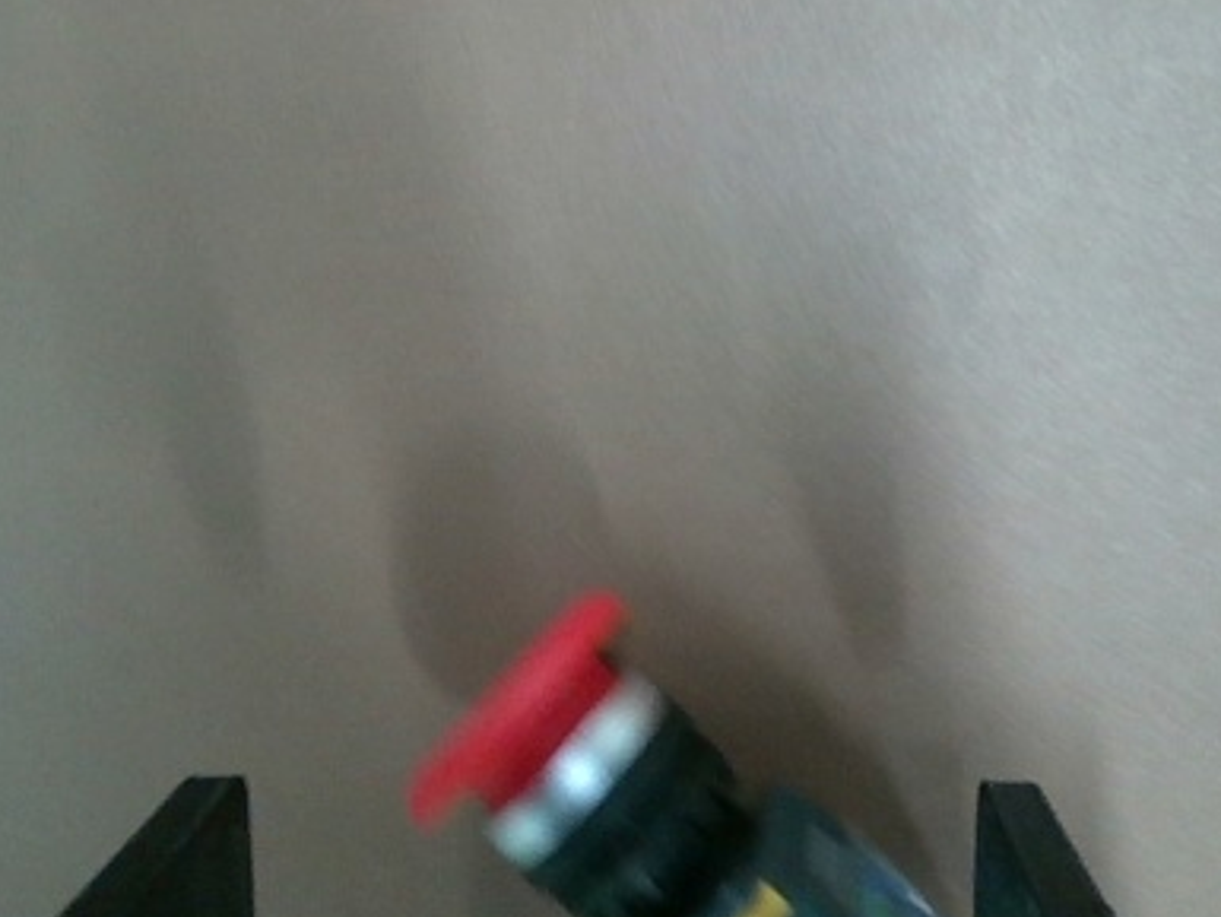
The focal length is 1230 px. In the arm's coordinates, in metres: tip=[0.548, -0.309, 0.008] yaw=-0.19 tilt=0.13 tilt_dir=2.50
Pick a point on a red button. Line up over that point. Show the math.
Red button: at (594, 759)
Going straight down, the gripper lands at: (617, 808)
Gap right in the picture ≈ 0.001 m
Gap up in the picture ≈ 0.015 m
Picture right, in the arm's axes = (cos(yaw), sin(yaw)) = (cos(-0.19), sin(-0.19)) = (0.982, -0.189)
Picture up, in the arm's axes = (-sin(yaw), cos(yaw)) = (0.189, 0.982)
Move = gap right * picture right + gap up * picture up = 0.001 * (0.982, -0.189) + 0.015 * (0.189, 0.982) = (0.004, 0.015) m
Target = tip + move = (0.548, -0.309) + (0.004, 0.015) = (0.552, -0.294) m
Distance to move = sqrt(0.004^2 + 0.015^2) = 0.016 m
Lined up already (within 0.02 m)? 0.016 < 0.02, so yes
